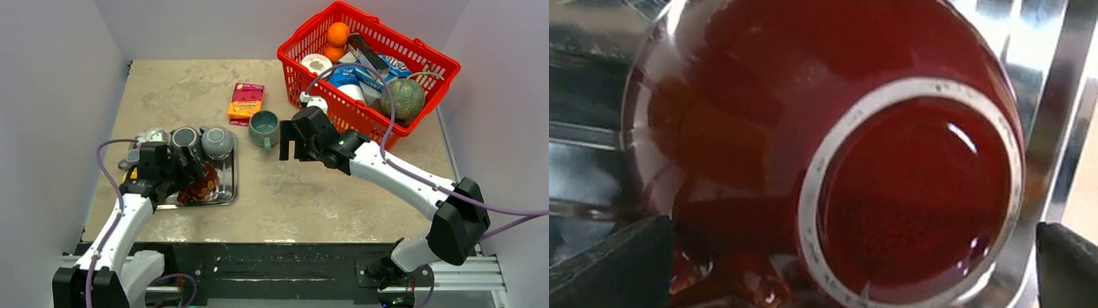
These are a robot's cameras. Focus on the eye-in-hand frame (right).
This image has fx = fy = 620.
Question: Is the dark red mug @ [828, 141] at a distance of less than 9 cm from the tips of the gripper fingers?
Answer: Yes.

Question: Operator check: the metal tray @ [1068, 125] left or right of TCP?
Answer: Right, that's it.

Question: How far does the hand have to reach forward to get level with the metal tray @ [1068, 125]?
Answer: About 87 mm, forward only.

